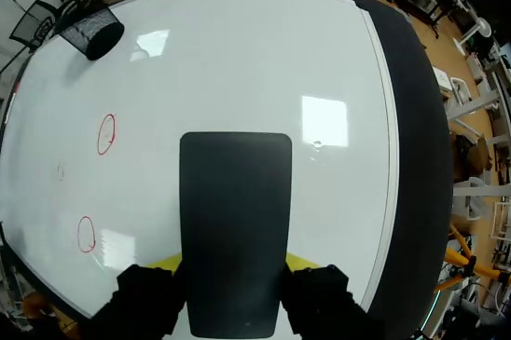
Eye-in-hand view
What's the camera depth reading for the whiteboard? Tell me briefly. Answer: About 7.5 inches from the camera.
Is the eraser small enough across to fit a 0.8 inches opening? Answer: No
